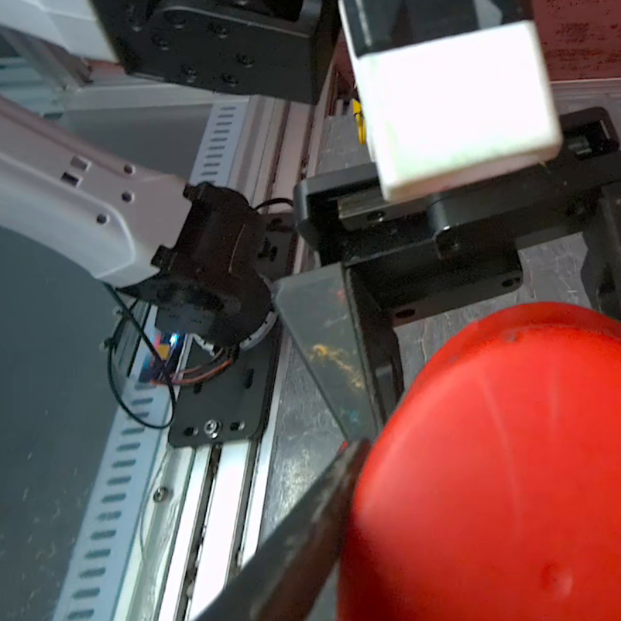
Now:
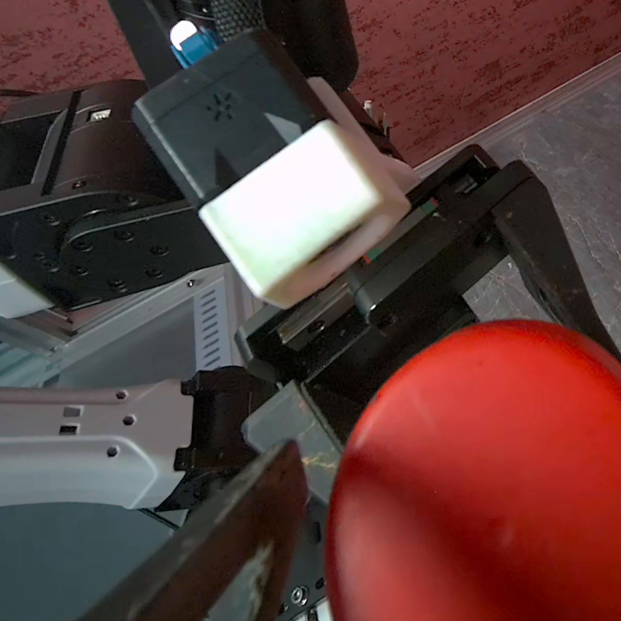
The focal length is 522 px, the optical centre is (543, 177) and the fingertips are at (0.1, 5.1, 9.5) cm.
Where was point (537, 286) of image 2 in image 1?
[610, 284]
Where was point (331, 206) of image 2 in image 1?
[505, 127]
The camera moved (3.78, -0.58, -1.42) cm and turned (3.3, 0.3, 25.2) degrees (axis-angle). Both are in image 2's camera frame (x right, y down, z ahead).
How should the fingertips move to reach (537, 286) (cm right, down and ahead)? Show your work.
Match in image 1: (610, 284)
Lens distortion: small
With the camera's turn undone = (610, 284) rotated by (-3.3, -0.3, -25.2) degrees = (654, 276)
Shift in x = 654 - 537 = 117 px
Pixels from centre = 654 - 543 = 111 px
Depth = (focal length × move right - pixels from centre × move ahead) / shift = (522 × 3.78 - 111 × (-1.42)) / 117 = (1973.16 - (-157.62)) / 117 = 2130.78 / 117 = 18.2 cm
Right of the camera ≈ -0.2 cm
Down from the camera ≈ 3.5 cm
From the fingertips = (right, down, depth) - fingertips = (-0.2, 3.5, 18.2) - (0.1, 5.1, 9.5) = (-0.3, -1.6, 8.7) cm
If I closed now, would that point be between the fingertips? no
